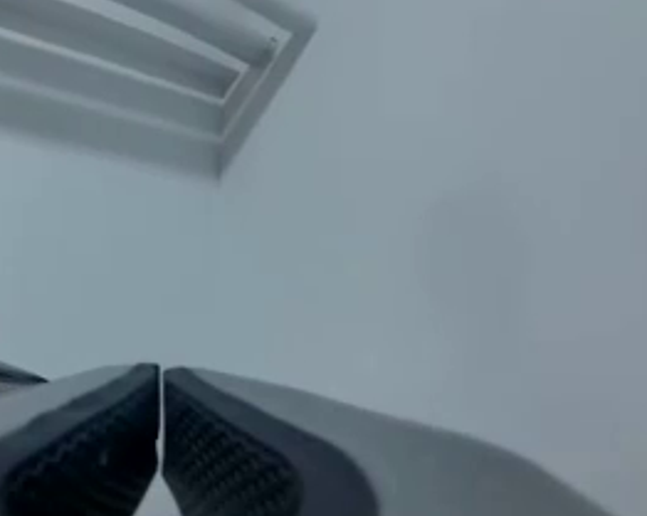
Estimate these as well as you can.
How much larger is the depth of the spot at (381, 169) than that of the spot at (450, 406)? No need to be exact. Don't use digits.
seventeen centimetres
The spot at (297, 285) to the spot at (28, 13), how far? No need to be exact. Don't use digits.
one hundred thirty-one centimetres
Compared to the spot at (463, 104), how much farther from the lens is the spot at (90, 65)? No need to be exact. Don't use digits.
eighteen centimetres
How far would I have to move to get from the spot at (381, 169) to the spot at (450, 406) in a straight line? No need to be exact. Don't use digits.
fifty-eight centimetres
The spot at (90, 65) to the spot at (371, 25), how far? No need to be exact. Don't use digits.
one hundred centimetres
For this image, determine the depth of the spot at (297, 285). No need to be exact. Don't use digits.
one hundred sixteen centimetres
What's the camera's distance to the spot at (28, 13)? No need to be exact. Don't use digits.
eighty-two centimetres
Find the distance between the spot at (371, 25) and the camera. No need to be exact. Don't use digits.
one hundred five centimetres
